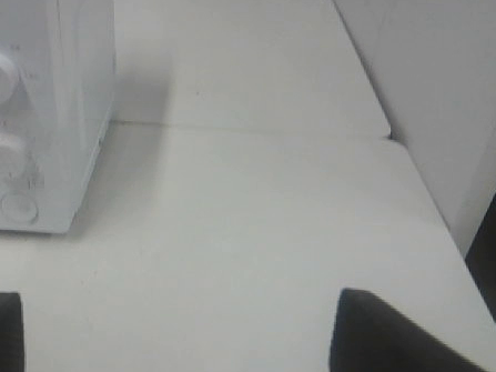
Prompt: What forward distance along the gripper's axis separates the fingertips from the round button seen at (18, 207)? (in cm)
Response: The round button seen at (18, 207) is 39.5 cm ahead.

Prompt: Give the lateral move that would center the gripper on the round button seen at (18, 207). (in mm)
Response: 145 mm left to line up with the round button seen at (18, 207).

